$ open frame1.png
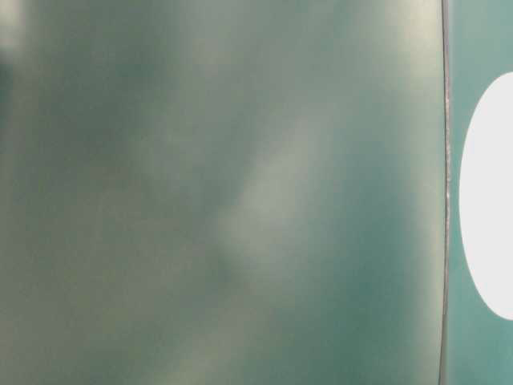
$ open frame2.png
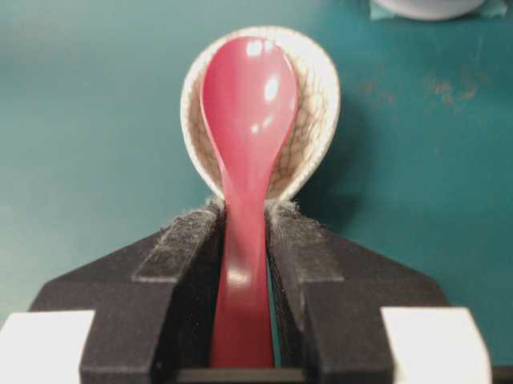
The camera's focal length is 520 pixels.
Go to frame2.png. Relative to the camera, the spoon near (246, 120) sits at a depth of 19.0 centimetres.
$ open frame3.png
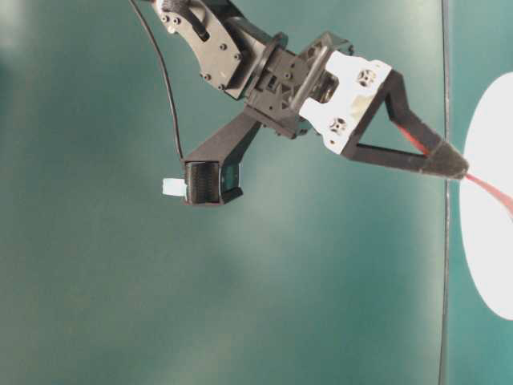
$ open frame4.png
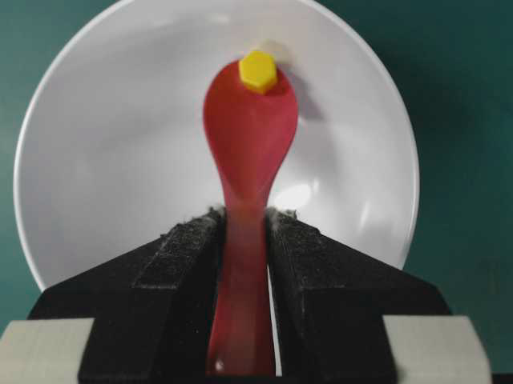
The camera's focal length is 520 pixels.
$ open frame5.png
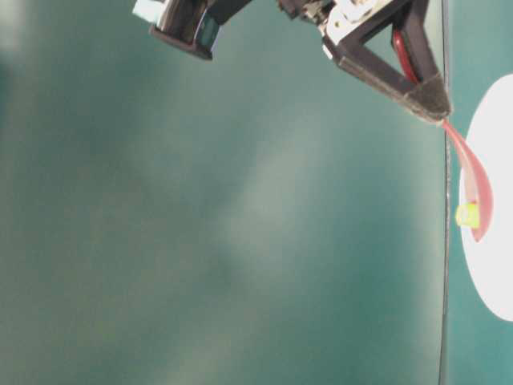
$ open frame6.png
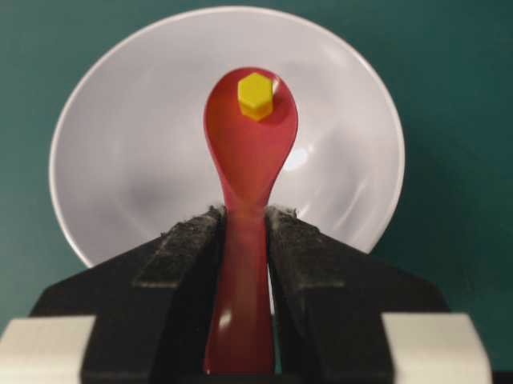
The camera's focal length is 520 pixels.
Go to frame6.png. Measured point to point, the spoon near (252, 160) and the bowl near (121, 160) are 10.2 centimetres apart.
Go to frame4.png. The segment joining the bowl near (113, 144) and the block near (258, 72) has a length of 7.3 centimetres.
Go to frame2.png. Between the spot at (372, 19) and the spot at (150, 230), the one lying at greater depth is the spot at (372, 19).
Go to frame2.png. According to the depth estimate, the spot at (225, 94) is 19.6 centimetres from the camera.
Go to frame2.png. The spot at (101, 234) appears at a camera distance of 20.1 centimetres.
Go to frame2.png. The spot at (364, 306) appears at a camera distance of 8.3 centimetres.
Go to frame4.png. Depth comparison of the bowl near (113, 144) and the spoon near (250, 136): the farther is the bowl.
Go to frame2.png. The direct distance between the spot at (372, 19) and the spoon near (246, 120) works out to 10.1 centimetres.
